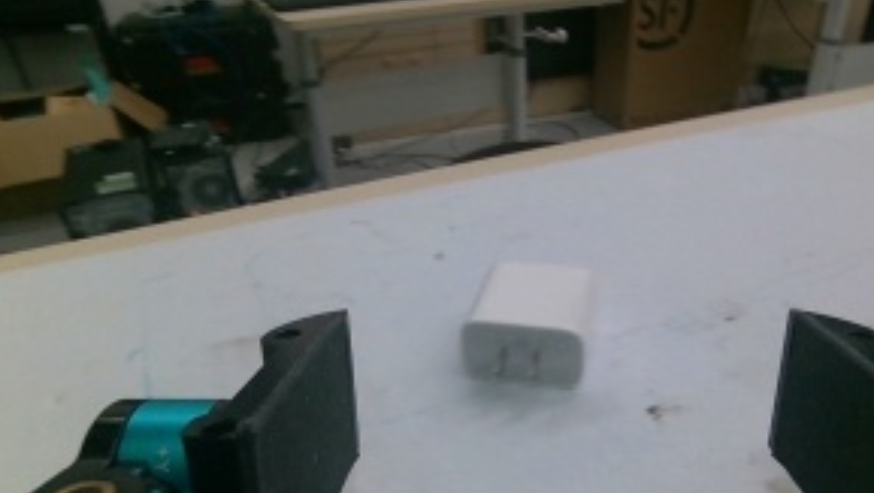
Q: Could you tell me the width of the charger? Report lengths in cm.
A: about 4.5 centimetres
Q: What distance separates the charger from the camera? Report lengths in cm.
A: about 24.4 centimetres
